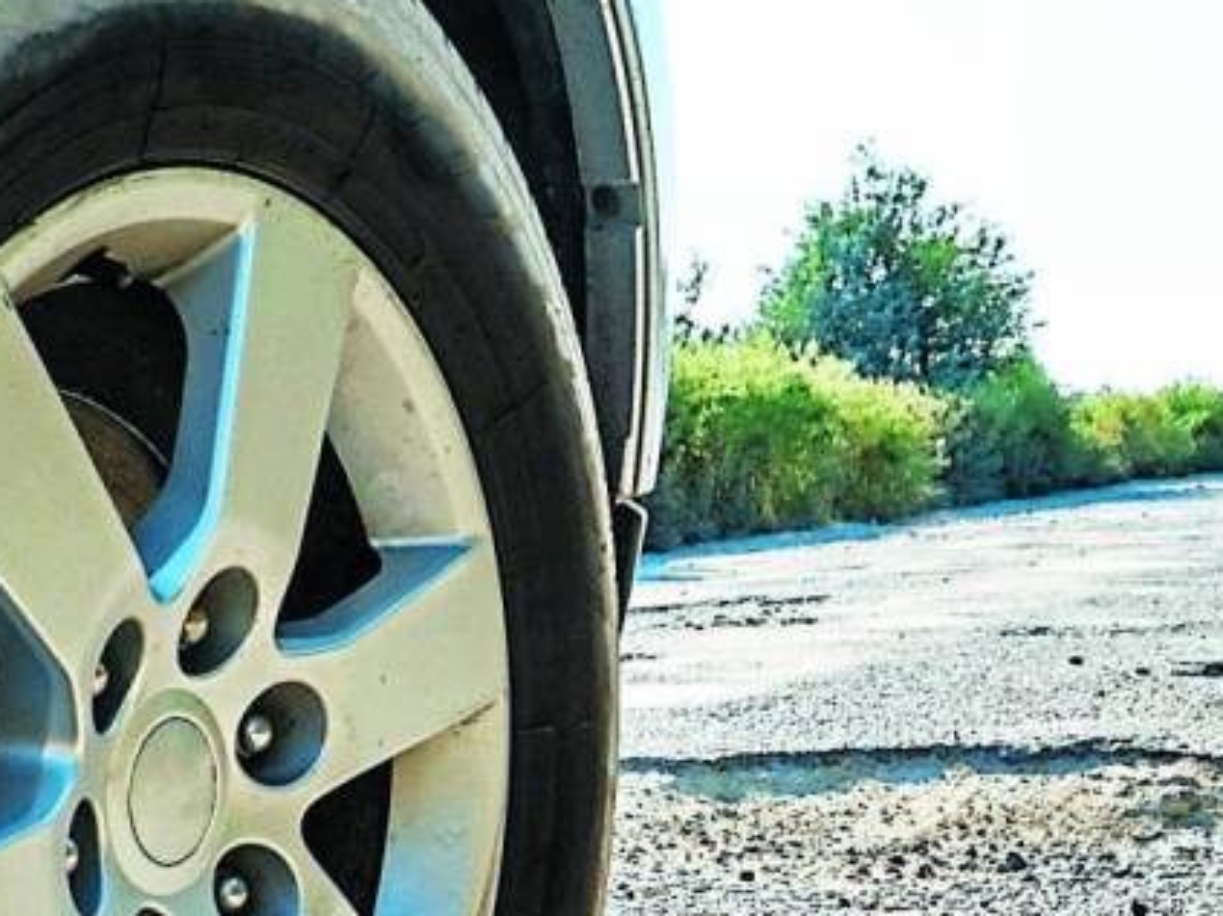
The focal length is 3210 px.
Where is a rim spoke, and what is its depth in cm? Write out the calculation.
Pixel: (255, 394)
Edges: (177, 593), (299, 206)
Size in pixels = sqrt((299 - 177)^2 + (593 - 206)^2) = 406 px
Actual size ≈ 15.0 cm
Distance = focal length * actual size / size in pixels = 3210 * 15.0 / 406 = 118.6 cm
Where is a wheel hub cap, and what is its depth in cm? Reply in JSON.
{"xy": [148, 796], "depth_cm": 116.4}
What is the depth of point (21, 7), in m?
1.119
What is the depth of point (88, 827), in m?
1.153
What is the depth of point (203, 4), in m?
1.154
